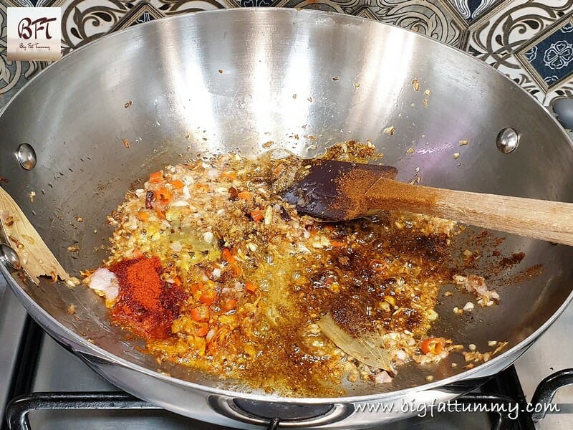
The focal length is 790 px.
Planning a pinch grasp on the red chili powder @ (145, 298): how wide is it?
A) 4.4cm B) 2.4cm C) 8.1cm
A)
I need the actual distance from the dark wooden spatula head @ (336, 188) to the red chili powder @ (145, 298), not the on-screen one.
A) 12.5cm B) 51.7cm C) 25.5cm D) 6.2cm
A)
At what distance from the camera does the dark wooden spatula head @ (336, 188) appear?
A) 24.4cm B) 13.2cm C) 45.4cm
C)
